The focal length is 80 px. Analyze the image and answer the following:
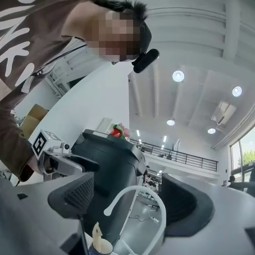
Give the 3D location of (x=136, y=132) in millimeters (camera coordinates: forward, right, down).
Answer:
(8865, 913, 556)

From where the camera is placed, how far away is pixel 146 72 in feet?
15.334

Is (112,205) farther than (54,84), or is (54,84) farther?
(54,84)

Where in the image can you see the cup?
[100,250]

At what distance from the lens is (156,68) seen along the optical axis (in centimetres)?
425.8

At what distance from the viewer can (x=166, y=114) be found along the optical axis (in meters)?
6.562

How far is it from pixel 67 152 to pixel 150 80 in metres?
5.950

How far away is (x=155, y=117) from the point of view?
733.1 cm

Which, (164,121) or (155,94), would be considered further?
(164,121)

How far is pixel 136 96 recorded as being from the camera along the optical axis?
6.204 m

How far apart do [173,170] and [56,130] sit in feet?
23.142

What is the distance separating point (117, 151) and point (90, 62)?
1.994 m

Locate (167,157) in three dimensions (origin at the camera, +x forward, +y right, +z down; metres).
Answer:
(6.242, 3.226, 2.325)

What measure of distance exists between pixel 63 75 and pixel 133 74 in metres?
4.169

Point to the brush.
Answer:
[97,230]

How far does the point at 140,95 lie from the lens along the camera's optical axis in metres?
6.256

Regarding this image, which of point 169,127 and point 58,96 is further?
point 169,127

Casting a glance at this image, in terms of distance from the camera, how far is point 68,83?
2.344m

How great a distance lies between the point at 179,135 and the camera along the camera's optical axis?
6579mm
